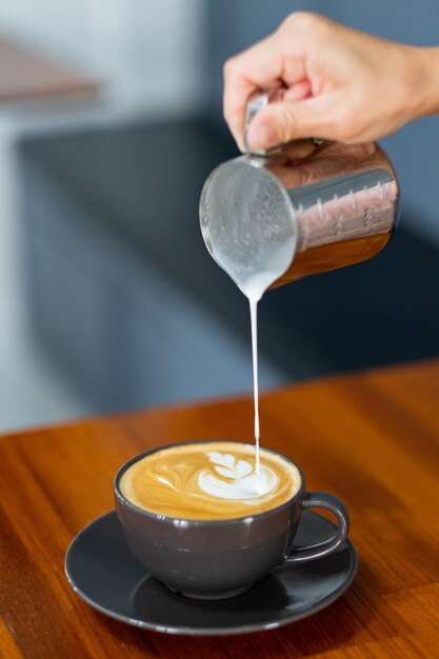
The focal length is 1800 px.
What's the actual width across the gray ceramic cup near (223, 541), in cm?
11.2 cm wide.
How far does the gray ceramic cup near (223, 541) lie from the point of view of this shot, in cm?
Roughly 92.3 cm.
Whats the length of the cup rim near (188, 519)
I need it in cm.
Looks like 9.9 cm.
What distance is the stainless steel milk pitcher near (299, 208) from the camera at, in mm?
Approximately 944 mm.
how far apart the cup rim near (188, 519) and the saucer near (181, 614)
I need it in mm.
Best guess: 52 mm.
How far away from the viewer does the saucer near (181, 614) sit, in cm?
Its depth is about 93.3 cm.
